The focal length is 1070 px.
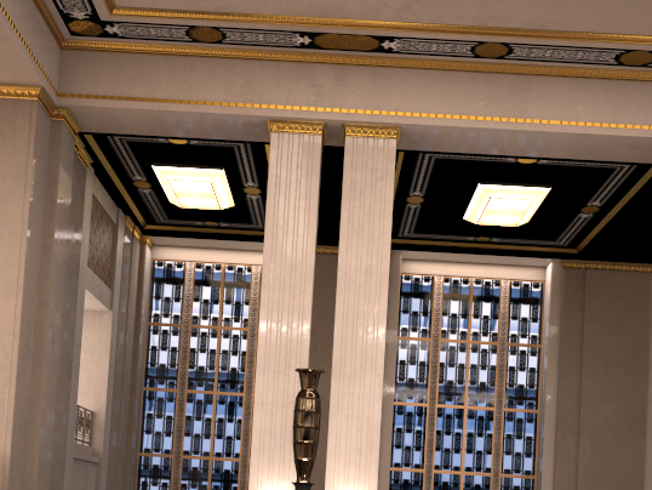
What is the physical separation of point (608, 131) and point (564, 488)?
27.4ft

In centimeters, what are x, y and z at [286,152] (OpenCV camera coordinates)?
(-54, -123, 1505)

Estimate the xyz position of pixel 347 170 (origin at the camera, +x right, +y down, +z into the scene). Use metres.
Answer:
(0.29, -0.99, 14.98)

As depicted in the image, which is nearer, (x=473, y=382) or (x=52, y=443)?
(x=52, y=443)

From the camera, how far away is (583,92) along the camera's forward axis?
1506 centimetres

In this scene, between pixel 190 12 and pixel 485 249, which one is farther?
pixel 485 249

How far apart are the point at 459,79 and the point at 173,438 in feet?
32.7

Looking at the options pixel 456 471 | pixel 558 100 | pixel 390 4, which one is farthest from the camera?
pixel 456 471

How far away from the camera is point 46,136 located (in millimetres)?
14949

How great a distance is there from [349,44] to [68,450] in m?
7.32

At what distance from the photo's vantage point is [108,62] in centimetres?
1518

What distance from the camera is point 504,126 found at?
14.9 meters

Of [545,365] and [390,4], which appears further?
[545,365]

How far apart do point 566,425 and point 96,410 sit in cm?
908

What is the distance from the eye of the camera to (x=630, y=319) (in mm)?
21267

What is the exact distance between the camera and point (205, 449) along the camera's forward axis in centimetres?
2129

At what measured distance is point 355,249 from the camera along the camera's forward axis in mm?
14713

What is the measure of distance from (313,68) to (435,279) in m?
7.98

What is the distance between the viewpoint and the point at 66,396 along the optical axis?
16.1 m

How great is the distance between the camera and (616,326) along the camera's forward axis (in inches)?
836

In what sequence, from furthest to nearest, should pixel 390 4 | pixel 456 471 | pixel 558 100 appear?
pixel 456 471 → pixel 558 100 → pixel 390 4

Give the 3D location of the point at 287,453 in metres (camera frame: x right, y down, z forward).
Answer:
(-0.51, 2.74, 14.03)

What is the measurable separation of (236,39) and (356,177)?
2388 mm
